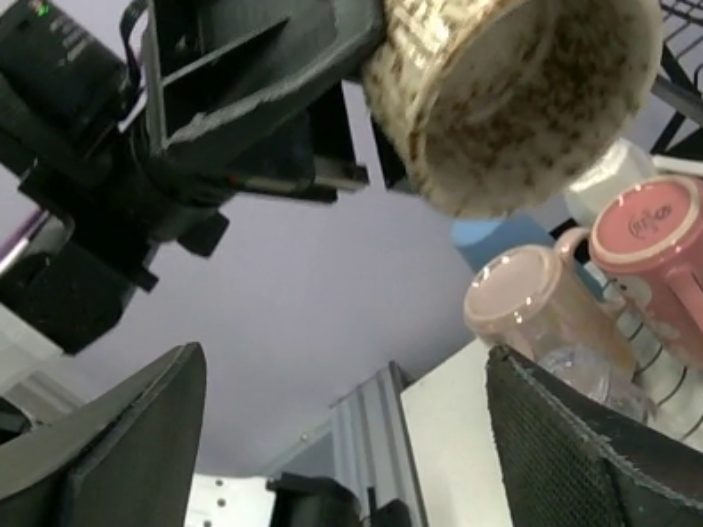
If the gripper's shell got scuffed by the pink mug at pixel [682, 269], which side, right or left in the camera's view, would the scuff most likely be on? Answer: right
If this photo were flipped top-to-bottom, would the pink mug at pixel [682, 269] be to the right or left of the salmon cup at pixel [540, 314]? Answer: right
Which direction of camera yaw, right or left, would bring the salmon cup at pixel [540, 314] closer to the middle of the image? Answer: right
